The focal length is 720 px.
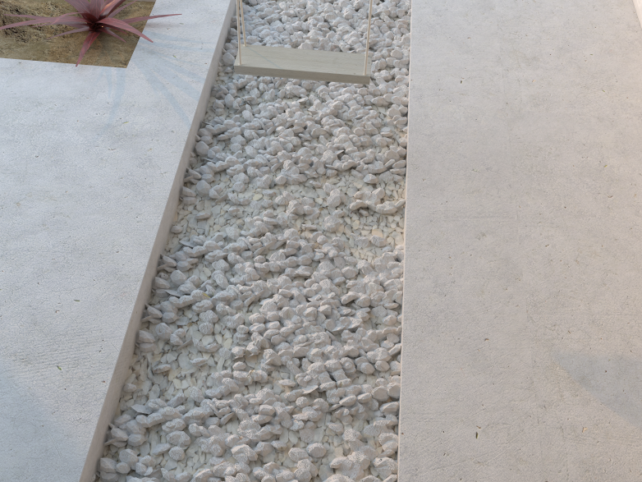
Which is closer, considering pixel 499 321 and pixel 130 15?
pixel 499 321

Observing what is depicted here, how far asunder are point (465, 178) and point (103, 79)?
150cm

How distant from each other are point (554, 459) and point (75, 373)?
1379mm

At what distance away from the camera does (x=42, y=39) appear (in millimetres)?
3232

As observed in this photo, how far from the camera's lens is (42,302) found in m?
2.23

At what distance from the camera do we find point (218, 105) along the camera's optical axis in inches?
120

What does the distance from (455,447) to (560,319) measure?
60 centimetres

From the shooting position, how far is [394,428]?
6.83 ft

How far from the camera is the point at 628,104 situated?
308 centimetres

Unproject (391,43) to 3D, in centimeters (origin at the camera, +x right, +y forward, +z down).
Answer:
(32, 338, -89)

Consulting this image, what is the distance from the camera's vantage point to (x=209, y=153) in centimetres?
284

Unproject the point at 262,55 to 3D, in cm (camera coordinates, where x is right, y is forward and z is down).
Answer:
(-20, 256, -63)

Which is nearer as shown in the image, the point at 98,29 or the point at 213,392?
the point at 213,392

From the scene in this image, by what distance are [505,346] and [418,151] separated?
3.06 ft

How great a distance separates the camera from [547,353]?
2.21 m

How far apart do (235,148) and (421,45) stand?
1040 millimetres

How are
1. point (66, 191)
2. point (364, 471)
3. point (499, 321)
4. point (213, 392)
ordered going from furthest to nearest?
point (66, 191) → point (499, 321) → point (213, 392) → point (364, 471)

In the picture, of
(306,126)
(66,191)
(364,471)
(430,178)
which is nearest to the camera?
(364,471)

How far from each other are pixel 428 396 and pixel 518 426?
0.27 meters

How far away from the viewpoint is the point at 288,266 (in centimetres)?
248

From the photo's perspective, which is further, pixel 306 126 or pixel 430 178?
pixel 306 126

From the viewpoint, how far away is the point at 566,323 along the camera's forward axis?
7.52 ft

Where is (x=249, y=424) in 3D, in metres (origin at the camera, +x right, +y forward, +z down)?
(-0.20, 2.04, 0.52)
